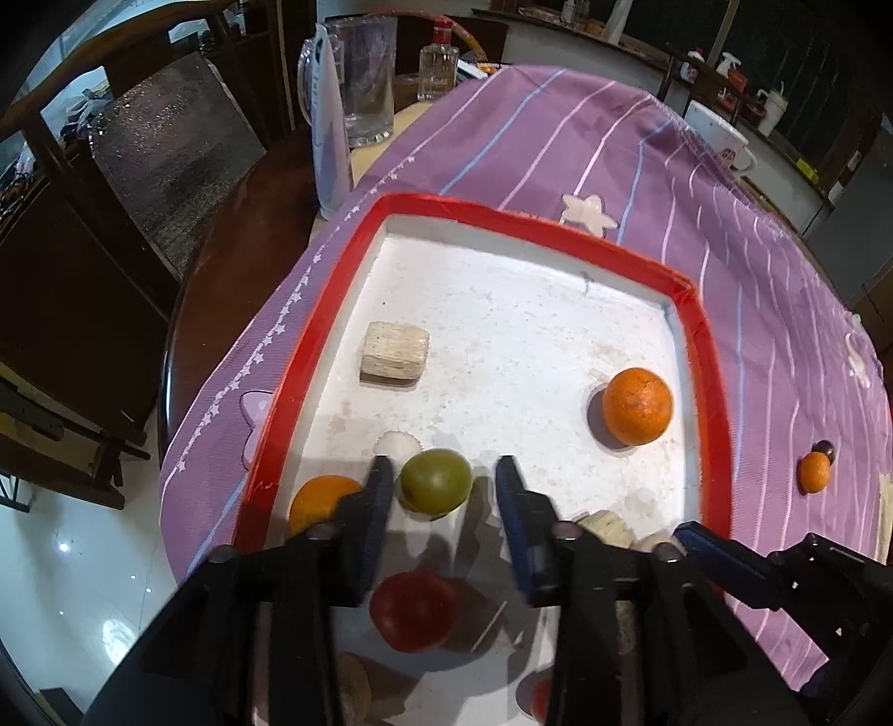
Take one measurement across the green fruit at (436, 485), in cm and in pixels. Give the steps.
Real size ≈ 2.6 cm
Edge pixels: (436, 448), (436, 517)
Size in pixels = 517 - 448 = 69 px
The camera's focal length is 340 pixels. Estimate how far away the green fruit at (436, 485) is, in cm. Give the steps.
Distance from the camera = focal length × real size / size in pixels = 340 × 2.6 / 69 = 12.8 cm
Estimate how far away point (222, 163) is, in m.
0.35
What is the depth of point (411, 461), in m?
0.13
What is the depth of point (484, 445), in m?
0.15
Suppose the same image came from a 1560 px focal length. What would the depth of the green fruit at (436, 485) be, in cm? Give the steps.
Distance from the camera = focal length × real size / size in pixels = 1560 × 2.6 / 69 = 58.8 cm
